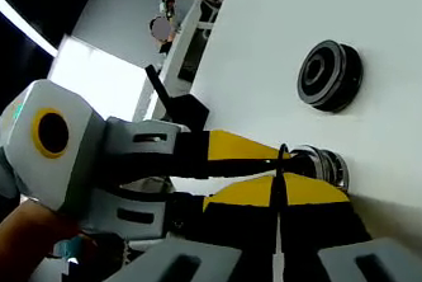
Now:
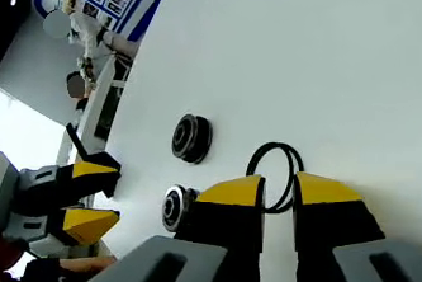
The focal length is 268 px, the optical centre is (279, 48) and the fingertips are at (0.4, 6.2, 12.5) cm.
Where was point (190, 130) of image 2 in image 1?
[334, 64]
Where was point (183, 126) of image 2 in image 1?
[320, 58]
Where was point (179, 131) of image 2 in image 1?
[313, 65]
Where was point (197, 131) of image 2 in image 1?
[345, 65]
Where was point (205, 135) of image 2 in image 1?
[355, 72]
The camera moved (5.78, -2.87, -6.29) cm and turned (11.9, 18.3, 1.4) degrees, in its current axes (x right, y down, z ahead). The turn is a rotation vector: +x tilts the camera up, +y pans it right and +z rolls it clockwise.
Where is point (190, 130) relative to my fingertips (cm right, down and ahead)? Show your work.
In image 1: (334, 64)
Lens distortion: too large to triangulate
Estimated depth ≈ 21.1 cm
Right of the camera ≈ -7.5 cm
Down from the camera ≈ 6.9 cm
Offset = (right, down, depth) - fingertips = (-7.5, 6.9, 21.1) - (0.4, 6.2, 12.5) = (-7.9, 0.7, 8.6) cm
Would closing now pinch that exact spot? no
